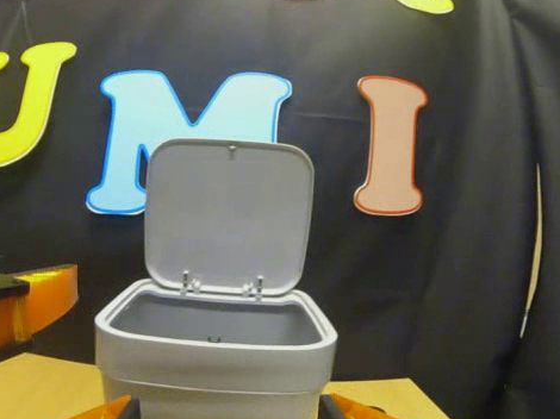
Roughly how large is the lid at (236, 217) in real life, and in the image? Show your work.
Physical size: about 19.4 cm
Opposite edges: (144, 212), (308, 221)
Size in pixels = sqrt((308 - 144)^2 + (221 - 212)^2) = 164 px
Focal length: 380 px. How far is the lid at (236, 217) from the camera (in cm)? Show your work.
Distance from the camera = focal length * physical size / size in pixels = 380 * 19.4 / 164 = 45.0 cm
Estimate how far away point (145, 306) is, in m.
0.435
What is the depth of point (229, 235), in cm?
44.4
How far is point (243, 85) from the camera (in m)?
0.625
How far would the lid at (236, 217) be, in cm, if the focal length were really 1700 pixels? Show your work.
Distance from the camera = focal length * physical size / size in pixels = 1700 * 19.4 / 164 = 201.1 cm
